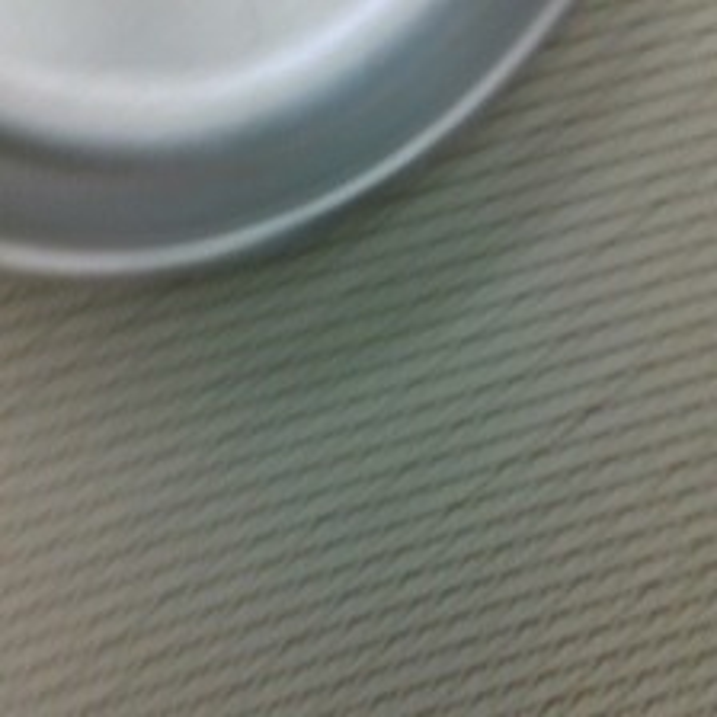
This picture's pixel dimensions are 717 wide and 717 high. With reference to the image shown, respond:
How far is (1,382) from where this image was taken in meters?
0.130
